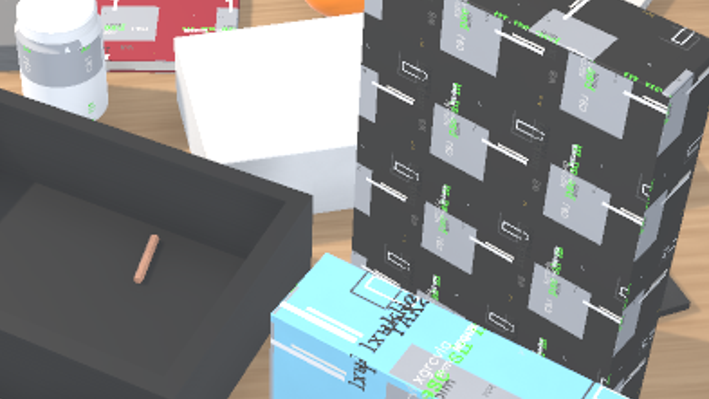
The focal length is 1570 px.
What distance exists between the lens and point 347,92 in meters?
1.179

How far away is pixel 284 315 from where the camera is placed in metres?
0.905

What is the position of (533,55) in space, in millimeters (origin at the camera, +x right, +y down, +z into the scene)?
(96, -78, 852)

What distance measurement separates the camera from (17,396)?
1025 millimetres

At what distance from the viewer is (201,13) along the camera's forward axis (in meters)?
1.328

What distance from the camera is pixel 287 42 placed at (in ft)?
4.003

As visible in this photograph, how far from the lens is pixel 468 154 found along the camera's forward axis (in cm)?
93.0

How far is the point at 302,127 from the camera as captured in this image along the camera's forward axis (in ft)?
3.768

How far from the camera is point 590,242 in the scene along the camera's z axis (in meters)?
0.905

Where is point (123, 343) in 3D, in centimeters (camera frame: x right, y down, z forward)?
(-15.8, 9.9, 107.3)

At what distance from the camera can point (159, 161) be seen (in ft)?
3.630
